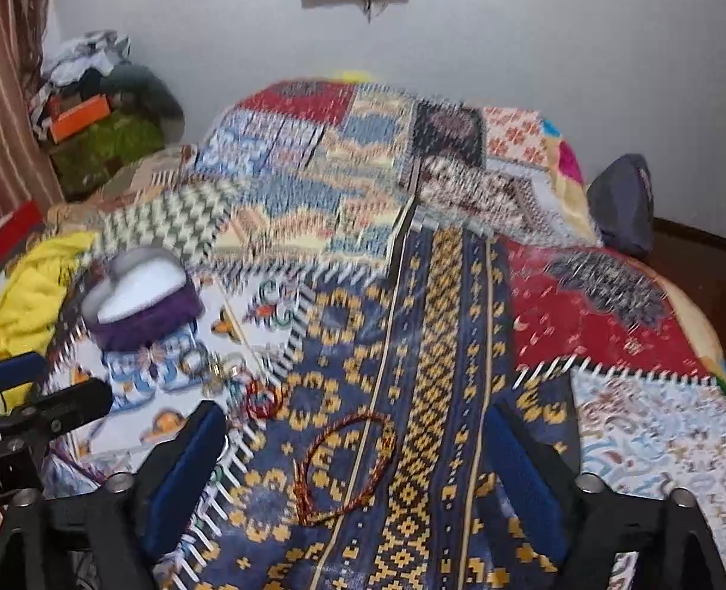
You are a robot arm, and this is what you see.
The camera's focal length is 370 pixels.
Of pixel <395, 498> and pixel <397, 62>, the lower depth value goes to pixel <395, 498>.
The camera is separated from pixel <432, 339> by 10.0 in.
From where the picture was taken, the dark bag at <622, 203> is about 44.3 in away.
